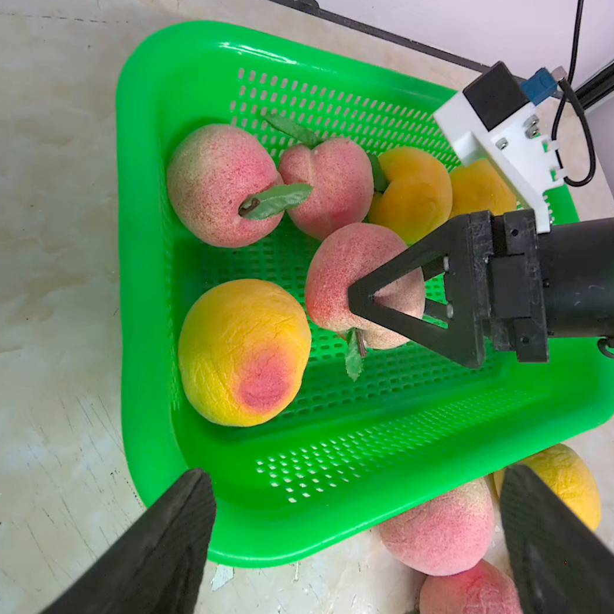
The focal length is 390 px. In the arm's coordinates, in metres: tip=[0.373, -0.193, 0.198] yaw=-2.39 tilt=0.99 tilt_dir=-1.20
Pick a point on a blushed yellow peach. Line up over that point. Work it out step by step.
Blushed yellow peach: at (242, 350)
Where the gripper would land: (223, 475)
Gap right in the picture ≈ -0.005 m (measured in the arm's xy plane; from this camera angle, the point appears right of the landing spot)
Gap up in the picture ≈ 0.053 m
Picture right, in the arm's axes = (cos(yaw), sin(yaw)) = (cos(-2.39), sin(-2.39)) = (-0.731, -0.683)
Picture up, in the arm's axes = (-sin(yaw), cos(yaw)) = (0.683, -0.731)
Move = gap right × picture right + gap up × picture up = -0.005 × (-0.731, -0.683) + 0.053 × (0.683, -0.731) = (0.040, -0.035) m
Target = tip + move = (0.373, -0.193) + (0.040, -0.035) = (0.413, -0.228) m
Distance to move = √(0.040² + (-0.035)²) = 0.053 m
Already lined up (within 0.02 m)? 0.053 ≥ 0.02, so no
